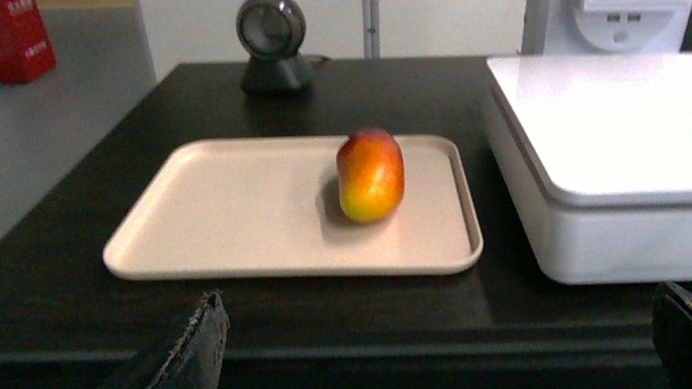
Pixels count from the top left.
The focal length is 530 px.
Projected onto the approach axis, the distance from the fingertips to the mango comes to 31 centimetres.
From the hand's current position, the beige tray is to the left.
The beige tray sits 47 centimetres from the camera.
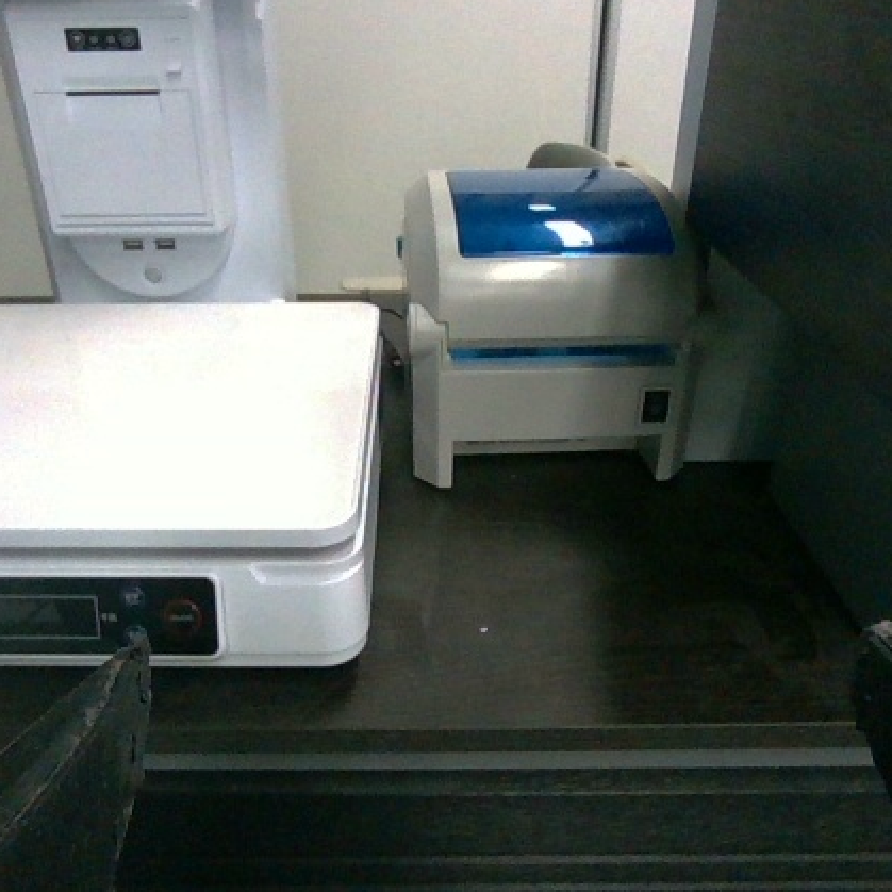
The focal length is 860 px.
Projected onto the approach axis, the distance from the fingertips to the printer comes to 40 centimetres.
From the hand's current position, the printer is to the right.
